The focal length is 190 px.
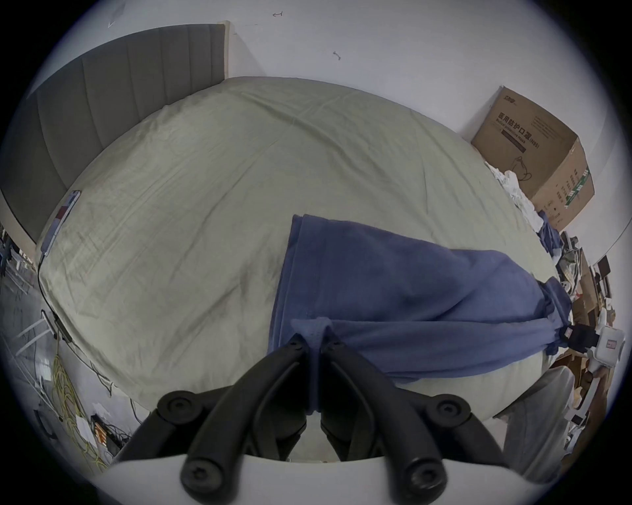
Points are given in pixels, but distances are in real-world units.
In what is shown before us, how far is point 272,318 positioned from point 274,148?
0.24m

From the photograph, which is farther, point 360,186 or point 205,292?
point 360,186

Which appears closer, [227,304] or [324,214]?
[227,304]

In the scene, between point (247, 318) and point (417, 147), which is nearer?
point (247, 318)

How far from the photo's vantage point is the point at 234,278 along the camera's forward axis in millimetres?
140

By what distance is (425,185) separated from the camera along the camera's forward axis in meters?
0.27

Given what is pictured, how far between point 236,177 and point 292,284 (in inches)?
5.87

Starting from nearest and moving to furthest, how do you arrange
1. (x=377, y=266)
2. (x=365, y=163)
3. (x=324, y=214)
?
(x=377, y=266) → (x=324, y=214) → (x=365, y=163)

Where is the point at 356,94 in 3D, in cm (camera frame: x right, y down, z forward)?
(16.9, -66.6, 58.7)

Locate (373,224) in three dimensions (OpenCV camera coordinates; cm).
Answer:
(6.2, -3.2, 19.5)

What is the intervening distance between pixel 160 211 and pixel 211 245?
0.09 meters

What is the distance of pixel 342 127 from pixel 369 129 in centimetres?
7.2

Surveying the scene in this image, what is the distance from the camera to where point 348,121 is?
0.35 m

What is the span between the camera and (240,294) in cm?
13.4

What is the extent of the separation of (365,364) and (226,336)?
3.87 inches

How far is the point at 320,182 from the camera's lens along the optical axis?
21.6cm

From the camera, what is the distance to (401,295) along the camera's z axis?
0.508 ft

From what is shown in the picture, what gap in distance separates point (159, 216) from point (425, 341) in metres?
0.29

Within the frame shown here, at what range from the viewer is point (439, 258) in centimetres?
17.6

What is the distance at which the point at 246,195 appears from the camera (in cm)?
18.7

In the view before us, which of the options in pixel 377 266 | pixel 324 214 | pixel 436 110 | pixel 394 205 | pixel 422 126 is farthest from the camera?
pixel 436 110

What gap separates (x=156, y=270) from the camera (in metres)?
0.13

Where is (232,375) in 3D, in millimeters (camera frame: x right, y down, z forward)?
(-58, 85, 103)
